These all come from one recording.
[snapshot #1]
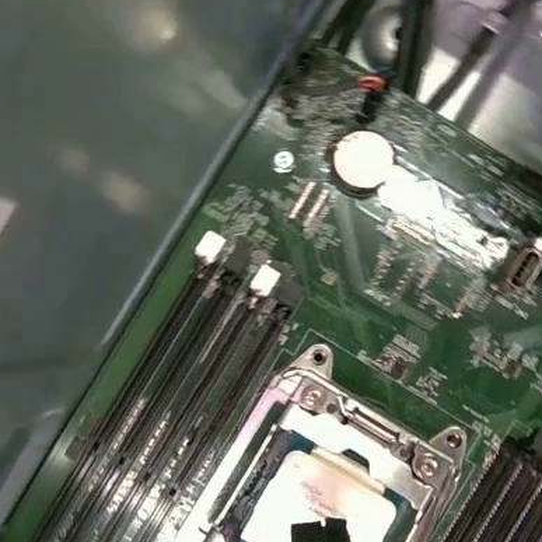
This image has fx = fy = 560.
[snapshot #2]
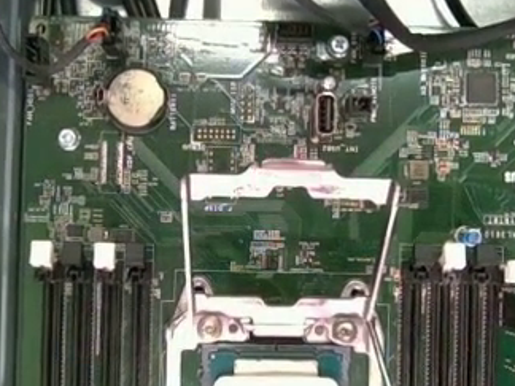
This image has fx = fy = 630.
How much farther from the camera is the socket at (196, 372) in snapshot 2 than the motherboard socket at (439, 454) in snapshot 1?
29 millimetres
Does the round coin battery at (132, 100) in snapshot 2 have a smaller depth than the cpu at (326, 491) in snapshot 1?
no
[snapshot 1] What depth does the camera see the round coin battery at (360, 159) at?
about 190 millimetres
